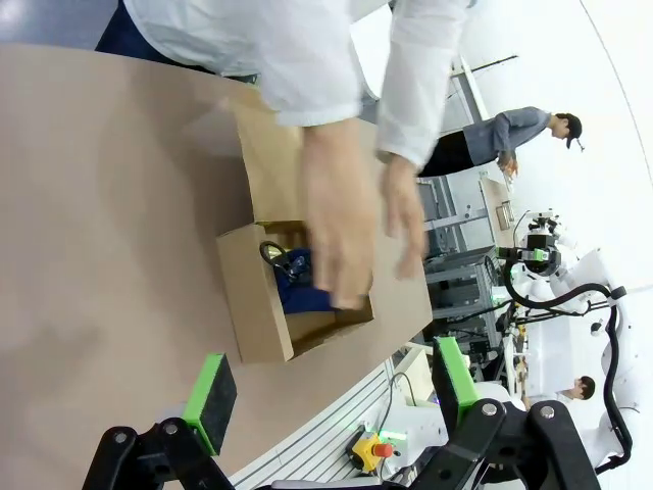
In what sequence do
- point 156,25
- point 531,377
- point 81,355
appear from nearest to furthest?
point 81,355
point 156,25
point 531,377

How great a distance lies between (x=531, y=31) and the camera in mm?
3061

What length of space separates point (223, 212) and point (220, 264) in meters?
0.078

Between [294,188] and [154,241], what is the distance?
21.2cm

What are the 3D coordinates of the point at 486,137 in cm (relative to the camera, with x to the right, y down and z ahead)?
(108.9, -77.3, 229.7)

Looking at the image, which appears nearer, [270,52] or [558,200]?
[270,52]

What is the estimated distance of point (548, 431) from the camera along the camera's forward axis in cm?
8.5

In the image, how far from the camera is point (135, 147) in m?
0.419

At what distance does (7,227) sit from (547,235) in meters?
0.956

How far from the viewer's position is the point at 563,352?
2.084m

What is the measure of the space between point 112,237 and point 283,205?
0.229m

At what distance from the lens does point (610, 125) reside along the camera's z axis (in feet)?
9.509

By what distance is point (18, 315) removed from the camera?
27.2 cm

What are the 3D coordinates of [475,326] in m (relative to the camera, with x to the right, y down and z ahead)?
(1.071, 0.543, 2.481)

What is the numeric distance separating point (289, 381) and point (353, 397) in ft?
1.313

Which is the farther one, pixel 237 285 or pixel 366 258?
pixel 237 285

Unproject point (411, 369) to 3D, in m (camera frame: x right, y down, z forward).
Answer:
(0.317, 0.443, 1.314)

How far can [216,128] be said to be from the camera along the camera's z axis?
53.9 centimetres

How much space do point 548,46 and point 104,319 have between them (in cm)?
435.3

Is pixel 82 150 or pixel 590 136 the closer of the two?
pixel 82 150

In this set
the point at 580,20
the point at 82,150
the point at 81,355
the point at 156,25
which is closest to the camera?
the point at 81,355

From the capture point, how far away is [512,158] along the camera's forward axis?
89.79 inches

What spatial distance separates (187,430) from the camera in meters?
0.102
